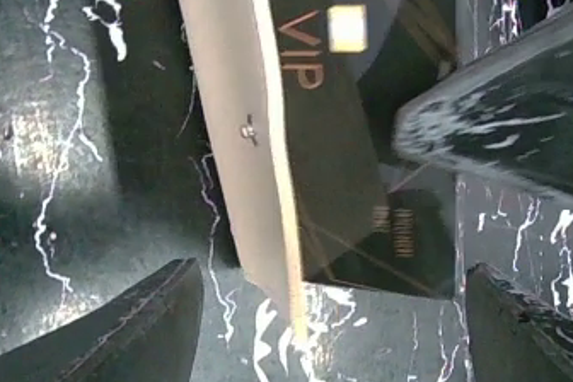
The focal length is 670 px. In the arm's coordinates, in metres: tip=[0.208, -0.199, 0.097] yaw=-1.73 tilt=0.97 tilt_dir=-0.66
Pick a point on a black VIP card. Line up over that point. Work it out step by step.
Black VIP card: pixel (364, 50)
Going straight down, the gripper lands at: (177, 232)
Gap right in the image ~ 0.022 m
Gap up in the image ~ 0.053 m
Image right, in the arm's axes = (cos(yaw), sin(yaw)) = (cos(-1.73), sin(-1.73)) = (-0.159, -0.987)
Image up, in the arm's axes = (-sin(yaw), cos(yaw)) = (0.987, -0.159)
Move = gap right * image right + gap up * image up = 0.022 * (-0.159, -0.987) + 0.053 * (0.987, -0.159) = (0.049, -0.030) m
Goal = tip + move = (0.208, -0.199) + (0.049, -0.030) = (0.257, -0.229) m
Distance to move = sqrt(0.049**2 + (-0.030)**2) = 0.057 m
Lined up before moving (within 0.02 m)? 0.057 >= 0.02, so no
